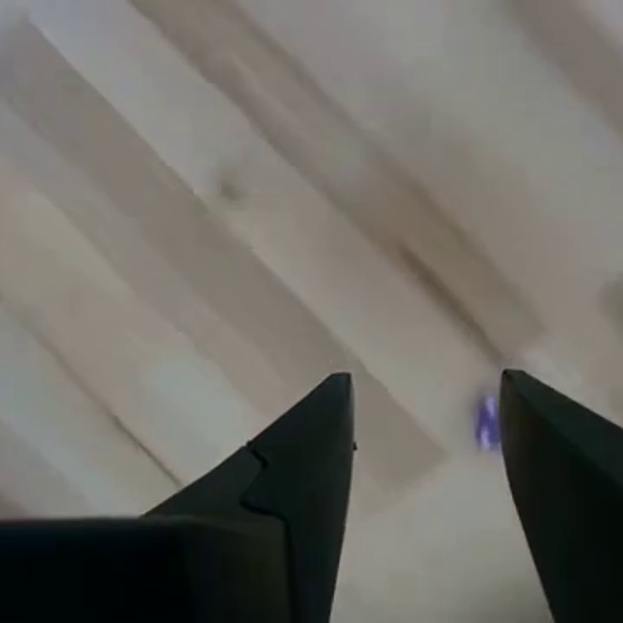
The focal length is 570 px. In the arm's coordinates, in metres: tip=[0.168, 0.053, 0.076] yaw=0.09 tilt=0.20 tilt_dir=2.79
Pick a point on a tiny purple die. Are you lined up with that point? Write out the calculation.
Tiny purple die: pixel (485, 438)
Spot straight below the gripper: (465, 295)
Offset right in the picture: about 0.009 m
Offset up in the picture: about -0.053 m
Picture right, in the arm's axes = (cos(yaw), sin(yaw)) = (cos(0.09), sin(0.09)) = (0.996, 0.090)
Picture up, in the arm's axes = (-sin(yaw), cos(yaw)) = (-0.090, 0.996)
Move = offset right * picture right + offset up * picture up = 0.009 * (0.996, 0.090) + (-0.053) * (-0.090, 0.996) = (0.014, -0.052) m
New position = tip + move = (0.168, 0.053) + (0.014, -0.052) = (0.182, 0.001) m
Length of the move = sqrt(0.014^2 + (-0.052)^2) = 0.054 m
Lined up (within 0.02 m)? 0.054 >= 0.02, so no
